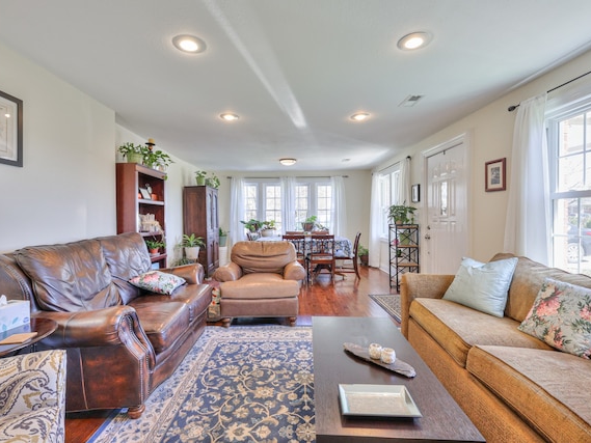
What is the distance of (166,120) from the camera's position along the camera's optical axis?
10.9ft

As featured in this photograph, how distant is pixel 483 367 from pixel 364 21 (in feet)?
6.74

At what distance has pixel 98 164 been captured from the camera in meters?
2.78

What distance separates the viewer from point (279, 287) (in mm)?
3023

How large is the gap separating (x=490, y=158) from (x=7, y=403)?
3.97 meters

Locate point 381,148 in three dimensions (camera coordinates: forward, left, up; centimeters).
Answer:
(494, -152, 128)

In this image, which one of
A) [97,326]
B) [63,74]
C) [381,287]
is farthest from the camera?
[381,287]

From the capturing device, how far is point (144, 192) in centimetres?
361

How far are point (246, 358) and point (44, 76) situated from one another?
9.22 feet

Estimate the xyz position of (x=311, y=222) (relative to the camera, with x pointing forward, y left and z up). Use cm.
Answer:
(607, -34, -3)

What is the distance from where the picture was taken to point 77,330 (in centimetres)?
150

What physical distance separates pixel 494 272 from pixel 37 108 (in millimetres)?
3790

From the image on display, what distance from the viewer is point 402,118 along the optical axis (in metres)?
3.42

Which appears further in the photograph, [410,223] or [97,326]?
[410,223]

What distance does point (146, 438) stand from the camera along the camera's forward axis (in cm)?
148

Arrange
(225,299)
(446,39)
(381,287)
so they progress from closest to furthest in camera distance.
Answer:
(446,39) < (225,299) < (381,287)

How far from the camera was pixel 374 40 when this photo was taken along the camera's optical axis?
1861 mm

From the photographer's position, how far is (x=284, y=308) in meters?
3.00

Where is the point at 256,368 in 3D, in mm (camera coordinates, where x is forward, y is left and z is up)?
(2152, 310, -1153)

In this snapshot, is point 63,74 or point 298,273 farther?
point 298,273

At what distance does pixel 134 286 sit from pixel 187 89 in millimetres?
1903

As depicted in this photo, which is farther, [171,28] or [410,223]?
[410,223]

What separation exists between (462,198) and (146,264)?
3731mm
